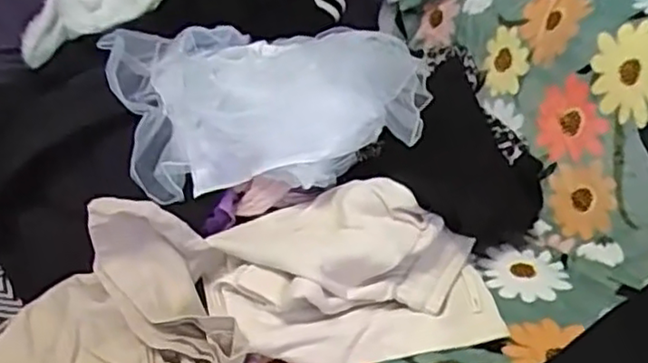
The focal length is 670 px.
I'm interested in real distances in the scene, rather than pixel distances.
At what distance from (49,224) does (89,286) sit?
0.153 metres

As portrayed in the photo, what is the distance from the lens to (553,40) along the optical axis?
979 millimetres

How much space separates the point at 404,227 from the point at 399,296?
0.088m

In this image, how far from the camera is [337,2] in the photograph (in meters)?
1.063

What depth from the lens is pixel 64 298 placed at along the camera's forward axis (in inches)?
29.07

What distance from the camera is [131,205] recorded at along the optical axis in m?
0.742

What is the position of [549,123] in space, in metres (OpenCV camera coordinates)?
(0.316, -0.081, 0.954)

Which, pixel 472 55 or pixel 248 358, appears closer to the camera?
pixel 248 358

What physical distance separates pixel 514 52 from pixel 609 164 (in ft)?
0.755

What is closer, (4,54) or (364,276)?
(364,276)

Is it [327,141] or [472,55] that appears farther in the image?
[472,55]

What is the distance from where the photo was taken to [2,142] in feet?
4.289

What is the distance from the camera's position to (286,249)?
745 millimetres

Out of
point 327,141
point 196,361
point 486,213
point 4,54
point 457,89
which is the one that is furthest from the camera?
point 4,54

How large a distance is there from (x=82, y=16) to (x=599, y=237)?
0.816 m

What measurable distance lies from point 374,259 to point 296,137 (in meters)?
0.201

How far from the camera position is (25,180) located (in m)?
0.902

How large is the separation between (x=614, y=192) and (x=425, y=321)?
33.3cm

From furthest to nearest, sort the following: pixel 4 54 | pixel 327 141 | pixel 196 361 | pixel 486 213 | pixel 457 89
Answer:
pixel 4 54 → pixel 457 89 → pixel 486 213 → pixel 327 141 → pixel 196 361

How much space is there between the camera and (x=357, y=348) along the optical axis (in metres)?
0.720

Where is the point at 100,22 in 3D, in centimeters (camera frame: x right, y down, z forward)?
(-33.4, -23.8, 100.1)

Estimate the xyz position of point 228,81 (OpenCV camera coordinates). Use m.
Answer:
(-0.121, -0.127, 0.853)

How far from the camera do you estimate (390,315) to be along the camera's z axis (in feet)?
2.456
